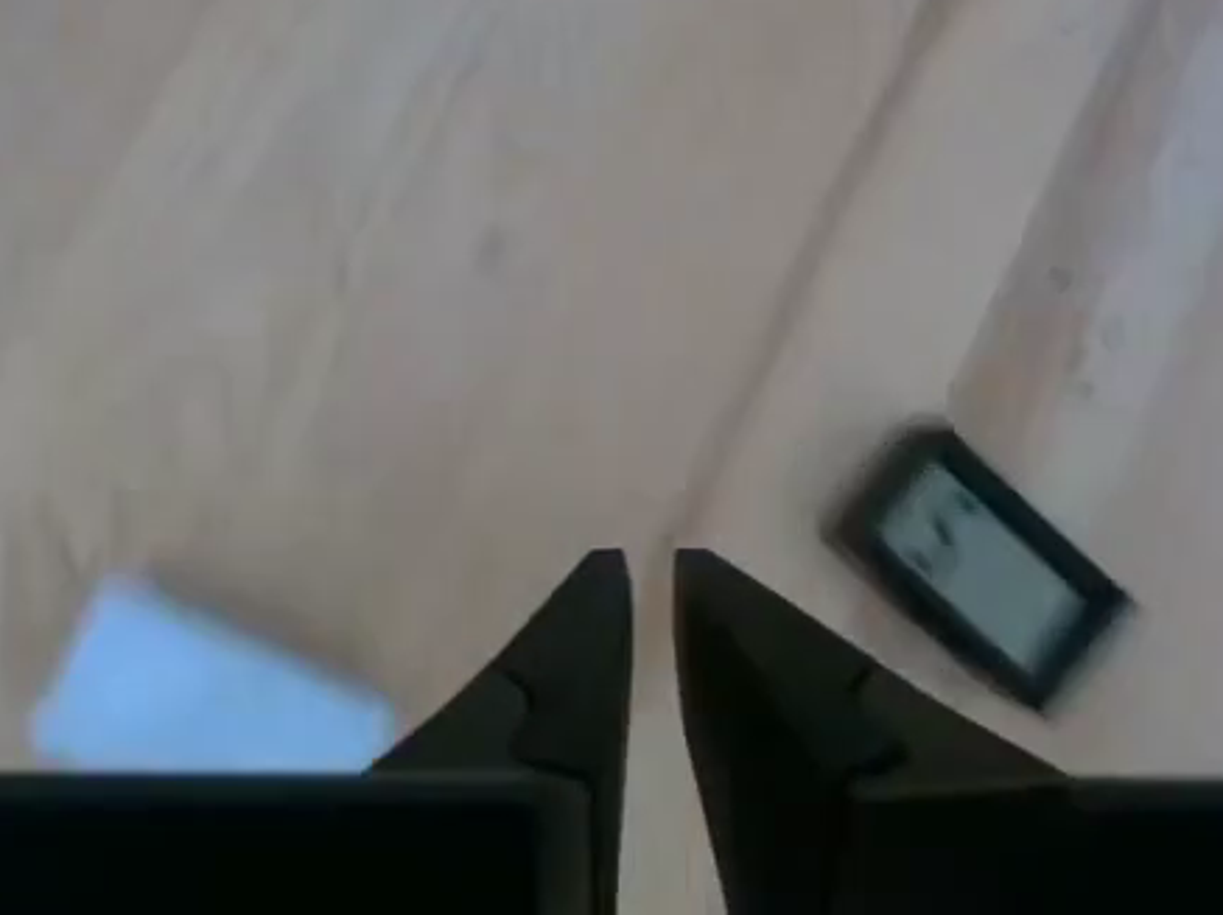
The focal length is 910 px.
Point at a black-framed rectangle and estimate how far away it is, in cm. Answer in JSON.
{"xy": [978, 561], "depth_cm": 19.7}
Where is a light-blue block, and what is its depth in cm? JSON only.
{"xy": [200, 692], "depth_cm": 16.9}
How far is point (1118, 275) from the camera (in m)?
0.219
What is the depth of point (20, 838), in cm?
3.5
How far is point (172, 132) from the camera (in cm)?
19.0
